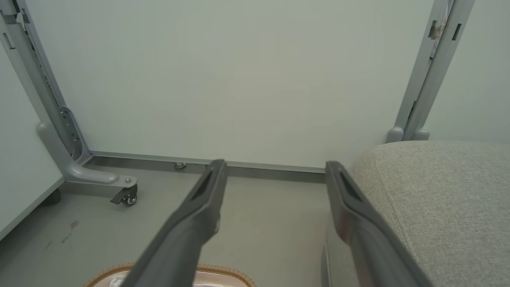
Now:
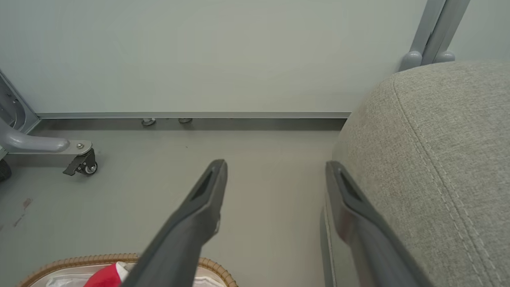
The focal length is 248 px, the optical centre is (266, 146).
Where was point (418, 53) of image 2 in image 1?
[400, 129]
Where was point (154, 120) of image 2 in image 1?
[184, 165]
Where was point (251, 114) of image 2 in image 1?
[268, 166]
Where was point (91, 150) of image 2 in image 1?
[135, 184]
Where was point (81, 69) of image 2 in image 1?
[139, 120]
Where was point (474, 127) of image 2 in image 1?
[415, 183]
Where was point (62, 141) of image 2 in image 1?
[114, 176]
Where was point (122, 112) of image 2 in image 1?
[162, 156]
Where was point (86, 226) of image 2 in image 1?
[124, 247]
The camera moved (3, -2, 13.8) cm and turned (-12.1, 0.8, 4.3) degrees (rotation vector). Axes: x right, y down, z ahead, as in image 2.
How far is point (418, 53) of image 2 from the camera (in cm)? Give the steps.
Same point in image 1: (400, 129)
Lens distortion: small
Without the rotation = (400, 129) rotated by (12.1, -0.8, -4.3) degrees = (397, 65)
Parallax in x = 397 - 418 = -21 px
Pixels from centre = 397 - 266 = 131 px
Depth = (focal length * move right - pixels from centre * move ahead) / parallax = (248 * 3 - 131 * 13.8) / (-21) = (744 - 1807.8) / (-21) = -1063.8 / (-21) = 50.7 cm
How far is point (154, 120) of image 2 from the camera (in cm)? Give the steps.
Same point in image 1: (184, 165)
Lens distortion: small
Without the rotation = (184, 165) rotated by (12.1, -0.8, -4.3) degrees = (180, 119)
Parallax in x = 180 - 154 = 26 px
Pixels from centre = 180 - 266 = -86 px
Depth = (focal length * move right - pixels from centre * move ahead) / parallax = (248 * 3 - (-86) * 13.8) / 26 = (744 - (-1186.8)) / 26 = 1930.8 / 26 = 74.3 cm
